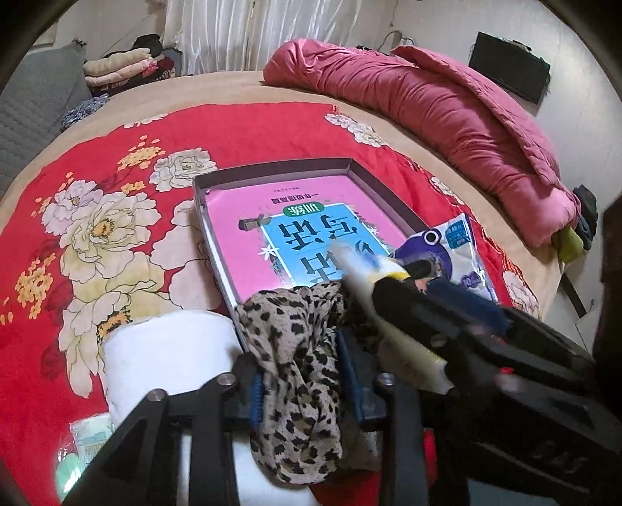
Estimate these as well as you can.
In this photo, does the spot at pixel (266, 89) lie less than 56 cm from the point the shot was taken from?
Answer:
Nope.
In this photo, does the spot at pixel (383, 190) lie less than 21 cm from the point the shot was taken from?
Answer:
Nope.
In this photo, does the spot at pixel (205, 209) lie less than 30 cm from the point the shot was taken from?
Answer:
Yep.
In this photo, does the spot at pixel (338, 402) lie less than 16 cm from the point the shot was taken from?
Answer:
Yep.
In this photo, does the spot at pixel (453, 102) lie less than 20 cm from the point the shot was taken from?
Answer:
Nope.
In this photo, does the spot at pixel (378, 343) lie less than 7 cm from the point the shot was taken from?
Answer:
Nope.
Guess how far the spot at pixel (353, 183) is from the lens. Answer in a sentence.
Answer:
From the lens, the spot at pixel (353, 183) is about 32.0 cm away.
